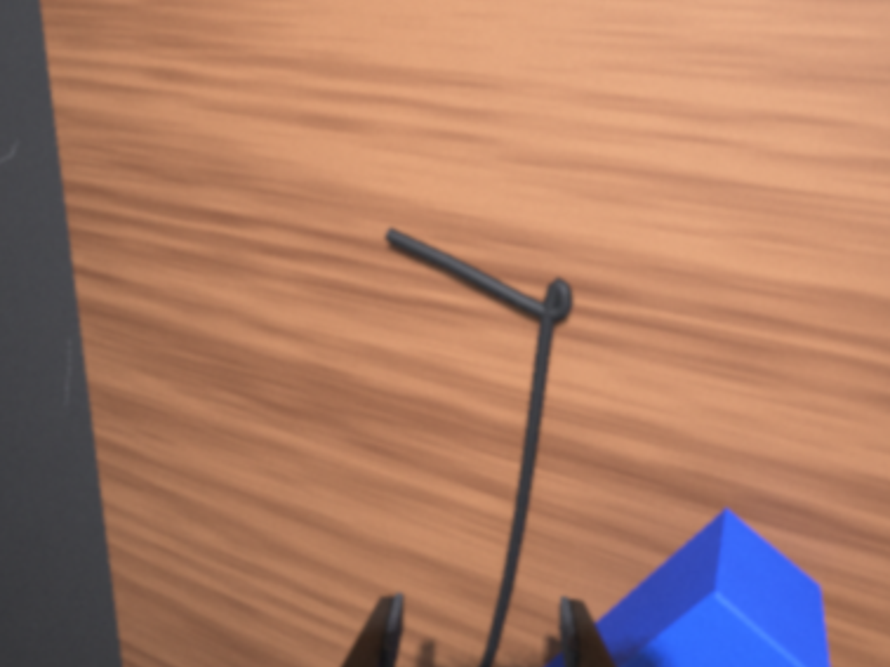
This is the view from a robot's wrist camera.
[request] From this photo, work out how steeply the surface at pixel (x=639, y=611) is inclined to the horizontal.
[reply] ~90 degrees.
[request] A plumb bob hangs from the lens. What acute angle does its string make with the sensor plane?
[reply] ~60 degrees.
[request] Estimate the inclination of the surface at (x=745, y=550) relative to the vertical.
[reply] ~0 degrees.
